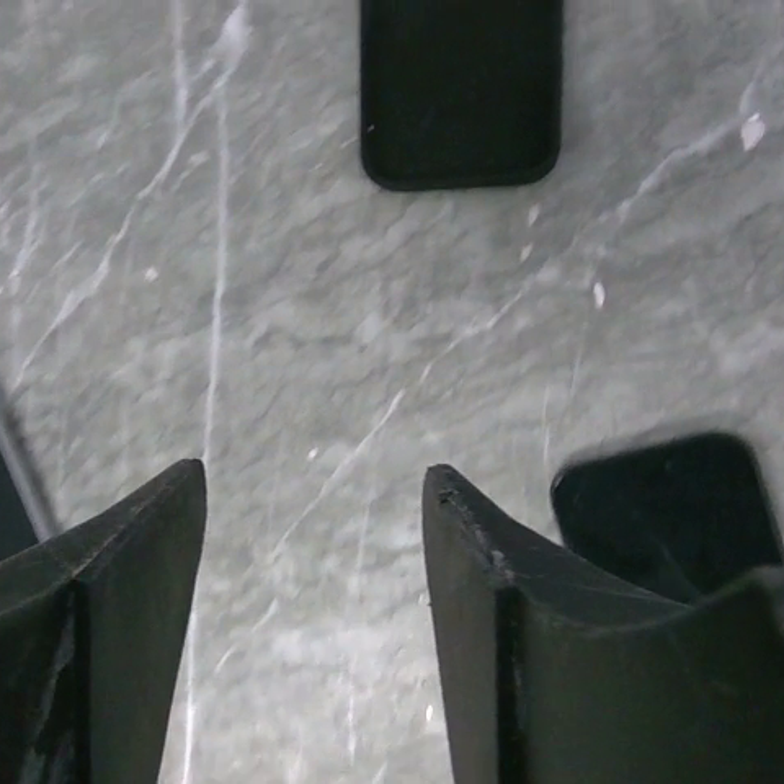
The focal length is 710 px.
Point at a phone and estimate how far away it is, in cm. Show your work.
Location: (459, 56)
Opposite edges: (361, 95), (559, 95)
Size in the image = 559 − 361 = 198 px
True size ≈ 7.6 cm
Depth = focal length × true size / size in the image = 710 × 7.6 / 198 = 27.3 cm
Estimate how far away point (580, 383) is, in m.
0.267
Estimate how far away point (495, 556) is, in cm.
9.2
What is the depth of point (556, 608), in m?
0.071
